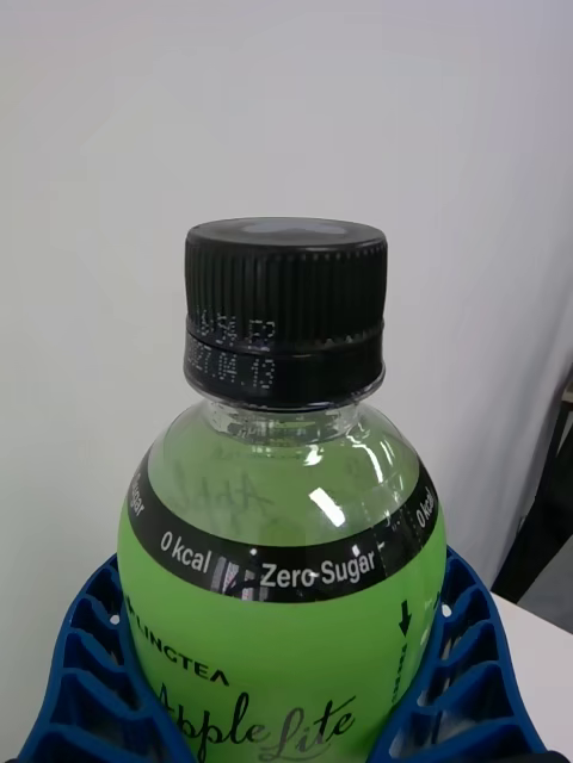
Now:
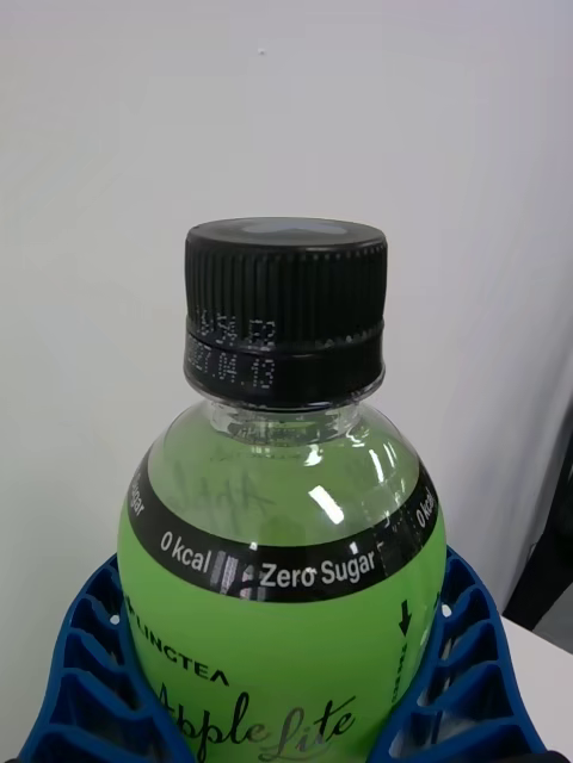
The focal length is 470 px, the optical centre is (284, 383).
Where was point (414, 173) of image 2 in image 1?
[405, 200]
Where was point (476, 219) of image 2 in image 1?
[463, 232]
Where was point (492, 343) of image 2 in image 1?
[479, 341]
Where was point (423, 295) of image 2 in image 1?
[414, 307]
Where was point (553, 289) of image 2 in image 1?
[538, 284]
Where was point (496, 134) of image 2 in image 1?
[481, 152]
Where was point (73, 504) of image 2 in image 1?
[114, 522]
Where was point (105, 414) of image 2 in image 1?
[139, 444]
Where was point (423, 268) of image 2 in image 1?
[413, 283]
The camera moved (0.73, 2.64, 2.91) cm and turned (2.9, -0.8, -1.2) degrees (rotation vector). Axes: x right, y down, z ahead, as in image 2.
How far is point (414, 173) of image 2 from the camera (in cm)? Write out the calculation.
Match in image 1: (405, 200)
Lens distortion: small
Corrected for the turn = (405, 200) rotated by (-2.9, 0.8, 1.2) degrees = (413, 229)
Shift in y = 229 - 173 = 56 px
Pixels from centre = 229 - 383 = -154 px
Depth = (focal length * move down - pixels from centre * move ahead) / shift = (470 * 2.64 - (-154) * 2.91) / 56 = (1240.8 - (-448.14)) / 56 = 1688.94 / 56 = 30.2 cm
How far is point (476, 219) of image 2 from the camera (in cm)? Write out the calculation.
Match in image 1: (463, 232)
Lens distortion: small
Corrected for the turn = (463, 232) rotated by (-2.9, 0.8, 1.2) degrees = (471, 261)
Shift in y = 261 - 219 = 42 px
Pixels from centre = 261 - 383 = -122 px
Depth = (focal length * move down - pixels from centre * move ahead) / shift = (470 * 2.64 - (-122) * 2.91) / 42 = (1240.8 - (-355.02)) / 42 = 1595.82 / 42 = 38.0 cm
